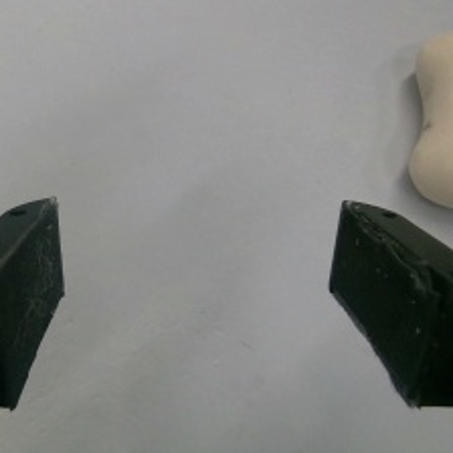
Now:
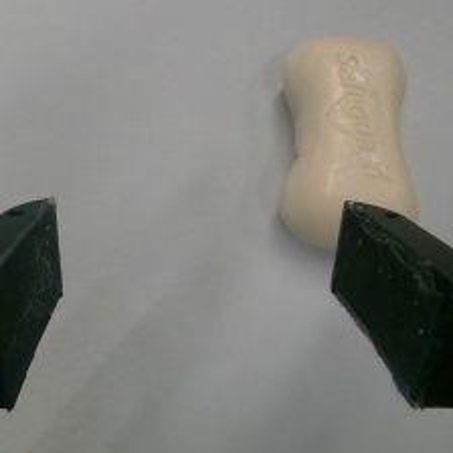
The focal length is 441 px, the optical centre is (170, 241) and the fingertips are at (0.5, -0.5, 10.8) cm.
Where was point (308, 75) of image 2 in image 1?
[445, 60]
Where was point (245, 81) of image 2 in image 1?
[377, 65]
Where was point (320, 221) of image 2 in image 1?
[452, 179]
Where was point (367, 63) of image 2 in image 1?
out of view
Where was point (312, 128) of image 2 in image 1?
[447, 103]
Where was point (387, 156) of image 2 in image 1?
out of view
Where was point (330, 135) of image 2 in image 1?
out of view
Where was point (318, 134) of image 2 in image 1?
out of view
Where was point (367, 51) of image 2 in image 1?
out of view
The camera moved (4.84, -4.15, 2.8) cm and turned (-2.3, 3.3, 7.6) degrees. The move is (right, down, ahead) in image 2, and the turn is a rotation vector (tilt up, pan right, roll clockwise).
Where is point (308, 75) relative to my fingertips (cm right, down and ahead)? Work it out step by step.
Same point in image 1: (445, 60)
Lens distortion: small
With the camera's turn undone = (445, 60) rotated by (2.3, -3.3, -7.6) degrees = (389, 12)
Disparity in x = 389 - 308 = 81 px
Pixels from centre = 389 - 170 = 219 px
Depth = (focal length × move right - pixels from centre × move ahead) / disparity = (441 × 4.84 - 219 × 2.8) / 81 = (2134.44 - 613.2) / 81 = 1521.24 / 81 = 18.8 cm
Right of the camera = (x - centre x) × depth / focal length = (308 - 170) × 18.8 / 441 = 5.9 cm
Down from the camera = (y - centre y) × depth / focal length = (75 - 241) × 18.8 / 441 = -7.1 cm
From the fingertips = (right, down, depth) - fingertips = (5.9, -7.1, 18.8) - (0.5, -0.5, 10.8) = (5.4, -6.6, 8.0) cm
Would closing now pinch that exact spot? no
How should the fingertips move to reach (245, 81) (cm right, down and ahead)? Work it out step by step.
Same point in image 1: (377, 65)
Lens distortion: small
With the camera's turn undone = (377, 65) rotated by (2.3, -3.3, -7.6) degrees = (324, 24)
Disparity in x = 324 - 245 = 79 px
Pixels from centre = 324 - 170 = 154 px
Depth = (focal length × move right - pixels from centre × move ahead) / disparity = (441 × 4.84 - 154 × 2.8) / 79 = (2134.44 - 431.2) / 79 = 1703.24 / 79 = 21.6 cm
Right of the camera = (x - centre x) × depth / focal length = (245 - 170) × 21.6 / 441 = 3.7 cm
Down from the camera = (y - centre y) × depth / focal length = (81 - 241) × 21.6 / 441 = -7.8 cm
From the fingertips = (right, down, depth) - fingertips = (3.7, -7.8, 21.6) - (0.5, -0.5, 10.8) = (3.2, -7.3, 10.8) cm
Would closing now pinch that exact spot? no
